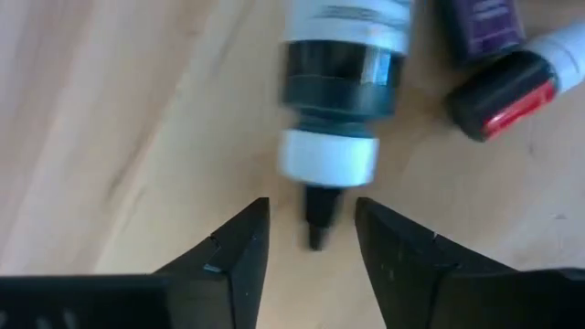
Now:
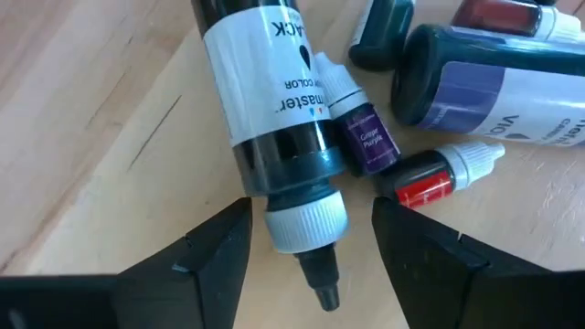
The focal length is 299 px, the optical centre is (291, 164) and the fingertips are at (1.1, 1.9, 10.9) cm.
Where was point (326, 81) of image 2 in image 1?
out of view
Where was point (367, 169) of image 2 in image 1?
[471, 47]
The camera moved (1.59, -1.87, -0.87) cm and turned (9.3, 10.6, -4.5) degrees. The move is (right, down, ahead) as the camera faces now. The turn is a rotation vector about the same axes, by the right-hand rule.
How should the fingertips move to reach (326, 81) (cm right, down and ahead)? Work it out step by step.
Match in image 1: out of view, so can't triangulate
Depth by eye ≈ 10.3 cm
Right of the camera = (x - centre x) · depth / focal length = (326 - 291) · 10.3 / 299 = 1.2 cm
Down from the camera = (y - centre y) · depth / focal length = (81 - 164) · 10.3 / 299 = -2.9 cm
From the fingertips = (right, down, depth) - fingertips = (1.2, -2.9, 10.3) - (1.1, 1.9, 10.9) = (0.1, -4.8, -0.6) cm
Between the fingers? no
